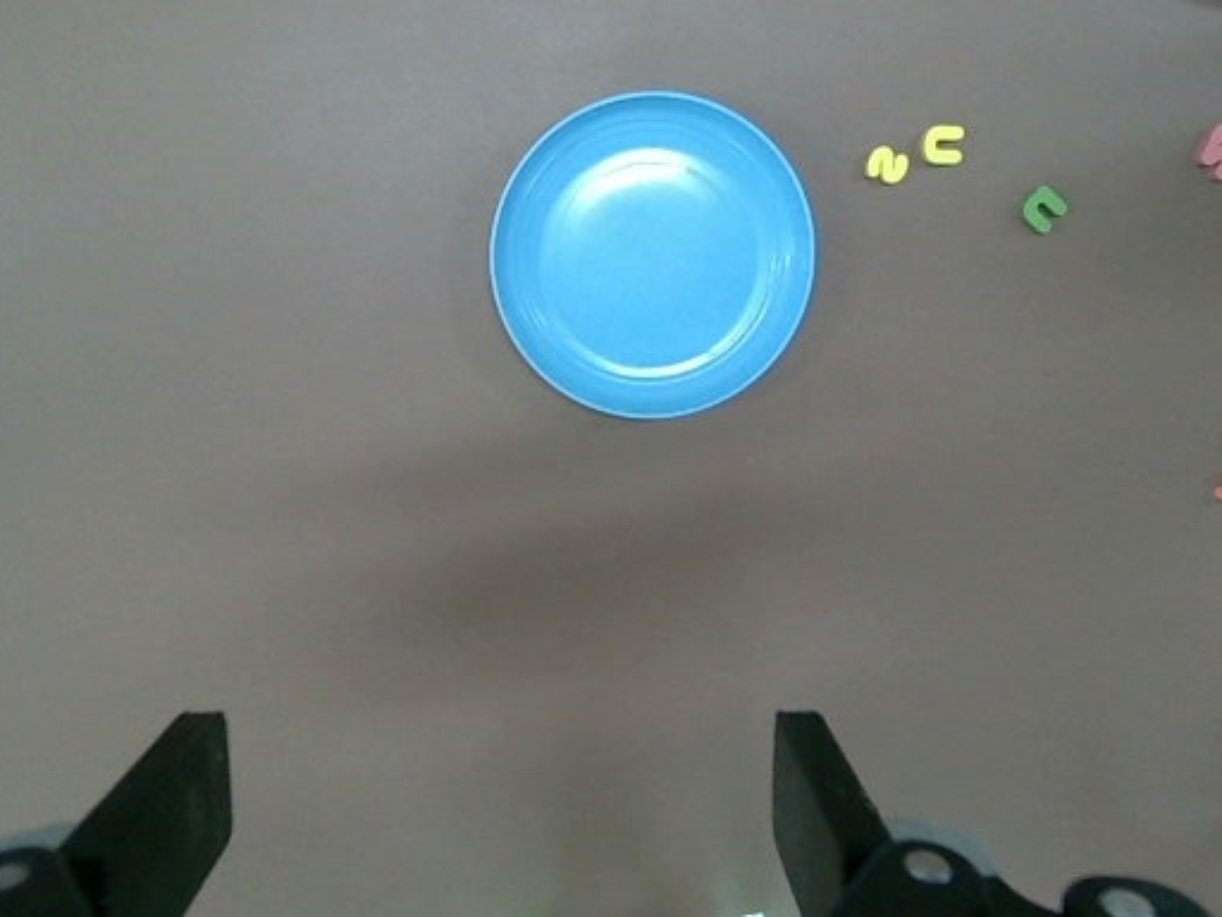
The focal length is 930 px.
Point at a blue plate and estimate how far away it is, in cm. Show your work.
Position in the image: (655, 232)
Edges: (490, 255), (815, 255)
Apparent span = 815 - 490 = 325 px
Physical span ≈ 19.9 cm
Depth = focal length · physical span / apparent span = 930 · 19.9 / 325 = 56.9 cm
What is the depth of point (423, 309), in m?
0.591
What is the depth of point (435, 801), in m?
0.652
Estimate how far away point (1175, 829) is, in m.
0.665
